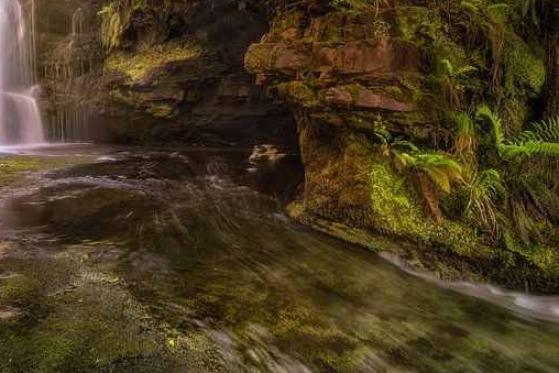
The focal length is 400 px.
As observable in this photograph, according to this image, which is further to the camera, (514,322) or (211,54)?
(211,54)

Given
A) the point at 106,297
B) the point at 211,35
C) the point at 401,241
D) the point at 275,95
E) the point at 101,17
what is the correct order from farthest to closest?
the point at 101,17
the point at 211,35
the point at 275,95
the point at 401,241
the point at 106,297

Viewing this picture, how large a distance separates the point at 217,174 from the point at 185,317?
652cm

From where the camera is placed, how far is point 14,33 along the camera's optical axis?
47.4ft

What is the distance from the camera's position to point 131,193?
6.53 metres

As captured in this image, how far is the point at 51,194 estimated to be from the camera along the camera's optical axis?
234 inches

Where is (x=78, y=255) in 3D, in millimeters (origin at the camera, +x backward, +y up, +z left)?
(-3609, -670, 1945)

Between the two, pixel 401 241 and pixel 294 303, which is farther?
pixel 401 241

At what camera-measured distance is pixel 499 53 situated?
16.0ft

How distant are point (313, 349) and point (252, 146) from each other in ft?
41.3

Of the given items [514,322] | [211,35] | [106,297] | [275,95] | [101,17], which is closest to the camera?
[106,297]

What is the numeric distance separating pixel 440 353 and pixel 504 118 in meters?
3.08

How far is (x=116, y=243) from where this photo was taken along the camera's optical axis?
161 inches

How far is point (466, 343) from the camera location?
3.16 m

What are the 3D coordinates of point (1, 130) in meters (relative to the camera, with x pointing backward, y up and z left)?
(-13.49, 2.12, 10.55)

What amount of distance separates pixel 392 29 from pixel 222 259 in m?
3.49

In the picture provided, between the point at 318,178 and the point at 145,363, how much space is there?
4.05m

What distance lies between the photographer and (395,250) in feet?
15.2

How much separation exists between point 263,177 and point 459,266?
204 inches

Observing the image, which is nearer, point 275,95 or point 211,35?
point 275,95

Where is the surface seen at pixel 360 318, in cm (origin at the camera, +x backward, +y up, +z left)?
(-321, -99, -57)

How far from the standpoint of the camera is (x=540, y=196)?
4.61 meters

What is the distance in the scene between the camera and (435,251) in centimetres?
449
